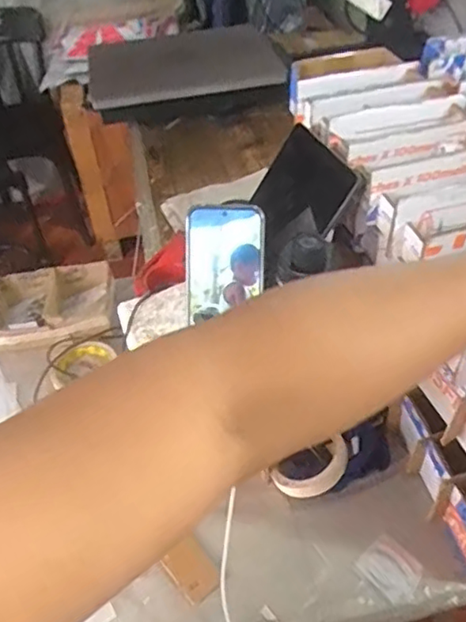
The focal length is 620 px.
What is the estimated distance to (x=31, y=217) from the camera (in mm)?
2635

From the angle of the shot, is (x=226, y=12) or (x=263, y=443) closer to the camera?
(x=263, y=443)

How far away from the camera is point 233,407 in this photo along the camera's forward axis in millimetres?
279

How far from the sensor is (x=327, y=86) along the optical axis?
84.6 cm

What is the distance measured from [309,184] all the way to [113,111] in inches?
31.60

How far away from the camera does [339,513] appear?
2.395 ft

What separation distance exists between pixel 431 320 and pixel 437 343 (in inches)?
0.78

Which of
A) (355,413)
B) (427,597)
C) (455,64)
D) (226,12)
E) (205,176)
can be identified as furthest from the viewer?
(226,12)

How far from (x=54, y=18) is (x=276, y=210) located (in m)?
1.86

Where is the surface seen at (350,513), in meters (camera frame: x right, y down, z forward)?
(0.139, 0.240, 0.732)

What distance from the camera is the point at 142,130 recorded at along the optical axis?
1.55m

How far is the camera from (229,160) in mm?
1423

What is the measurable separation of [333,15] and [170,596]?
2.07m

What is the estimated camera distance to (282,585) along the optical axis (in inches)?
25.95

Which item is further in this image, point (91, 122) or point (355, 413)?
point (91, 122)

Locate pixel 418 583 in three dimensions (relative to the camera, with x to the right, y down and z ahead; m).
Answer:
(0.194, 0.285, 0.644)

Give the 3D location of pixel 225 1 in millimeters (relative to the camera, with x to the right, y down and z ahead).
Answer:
(-26, -1040, 2047)

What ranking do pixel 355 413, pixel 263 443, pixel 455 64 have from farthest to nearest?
pixel 455 64 > pixel 355 413 > pixel 263 443

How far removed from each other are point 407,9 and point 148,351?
1612 mm

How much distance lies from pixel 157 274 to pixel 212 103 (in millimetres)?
760

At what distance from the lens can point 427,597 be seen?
64.1 cm

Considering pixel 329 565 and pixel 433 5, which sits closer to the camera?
pixel 329 565

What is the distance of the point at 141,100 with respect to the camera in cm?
153.4
